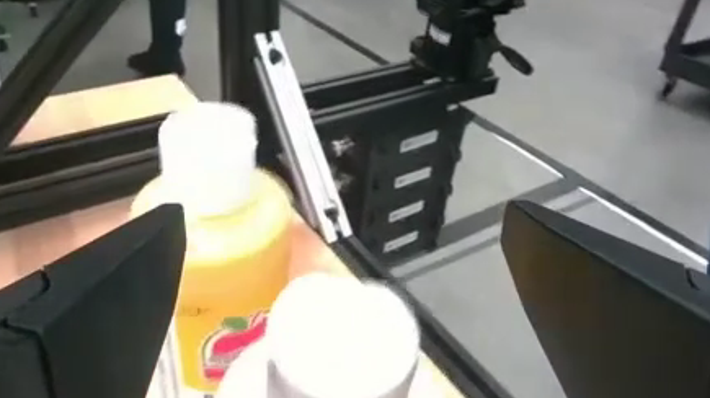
Increasing the gripper's distance from the yellow paint bottle requires a lateral move to the right.
Sliding the white flip cap at (209, 132) over to the yellow paint bottle would move it in the image in this vertical direction: down.
As viewed by the camera, the gripper fingers sit, relative to the white flip cap at (209, 132), on the right.
